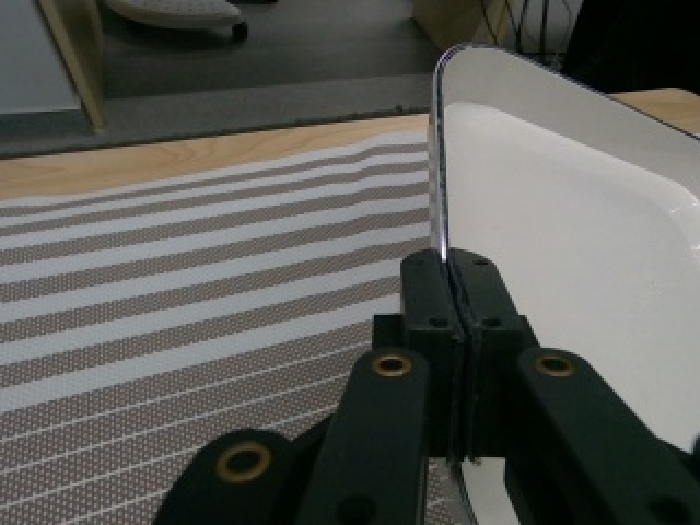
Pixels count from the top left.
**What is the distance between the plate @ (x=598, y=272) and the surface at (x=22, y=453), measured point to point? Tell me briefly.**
Around 0.224 meters.

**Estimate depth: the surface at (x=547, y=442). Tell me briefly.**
Approximately 0.058 meters.

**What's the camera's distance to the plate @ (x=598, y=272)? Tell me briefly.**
Roughly 0.154 meters from the viewpoint.

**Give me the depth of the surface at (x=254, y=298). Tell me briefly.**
Depth: 0.244 meters.

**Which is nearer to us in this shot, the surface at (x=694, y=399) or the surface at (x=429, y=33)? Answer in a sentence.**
The surface at (x=694, y=399) is the nearer one.

